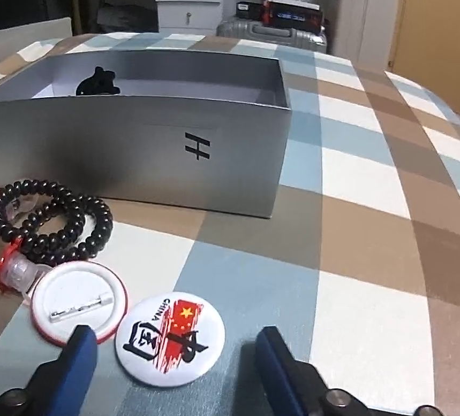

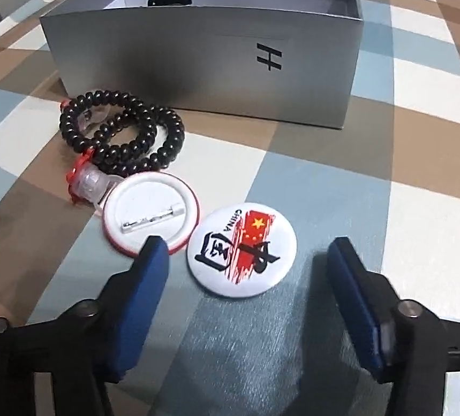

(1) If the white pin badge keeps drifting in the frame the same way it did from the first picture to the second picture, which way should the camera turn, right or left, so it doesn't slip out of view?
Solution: right
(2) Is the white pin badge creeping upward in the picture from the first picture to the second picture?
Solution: yes
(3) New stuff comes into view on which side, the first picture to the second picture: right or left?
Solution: left
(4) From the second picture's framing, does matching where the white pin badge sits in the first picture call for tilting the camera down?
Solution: no
